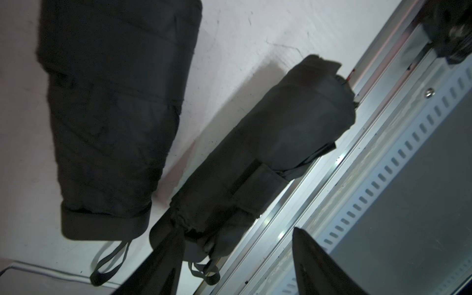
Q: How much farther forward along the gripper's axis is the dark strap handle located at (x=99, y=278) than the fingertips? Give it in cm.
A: 1.8 centimeters.
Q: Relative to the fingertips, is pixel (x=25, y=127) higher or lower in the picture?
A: Higher.
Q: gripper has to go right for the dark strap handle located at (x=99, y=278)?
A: no
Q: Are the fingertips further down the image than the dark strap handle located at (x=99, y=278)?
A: No.
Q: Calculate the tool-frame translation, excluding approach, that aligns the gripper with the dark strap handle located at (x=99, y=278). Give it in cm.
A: 12.2 centimeters to the left; 7.6 centimeters down.
